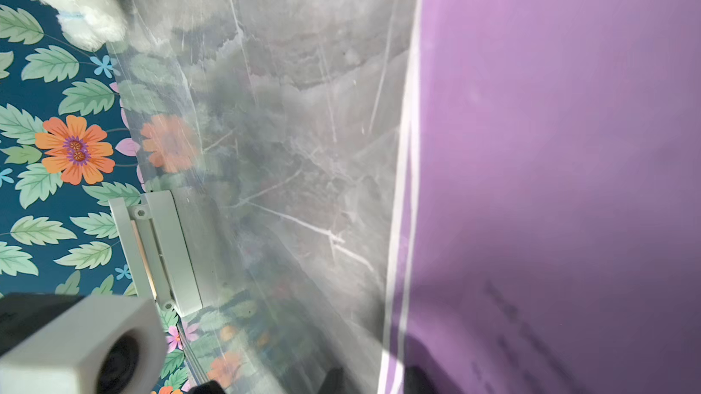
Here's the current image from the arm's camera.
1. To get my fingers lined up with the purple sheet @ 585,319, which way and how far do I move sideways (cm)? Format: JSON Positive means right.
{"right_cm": 4.3}
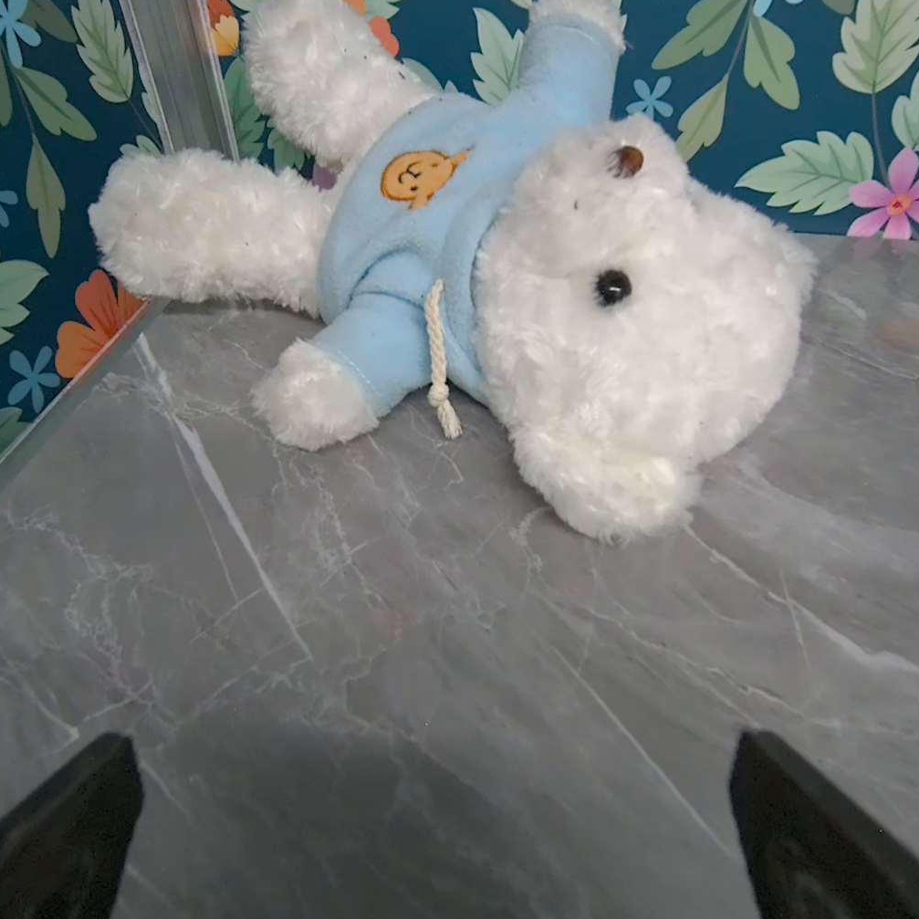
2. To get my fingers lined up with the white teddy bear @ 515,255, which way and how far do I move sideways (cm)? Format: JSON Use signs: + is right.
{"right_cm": 2.3}
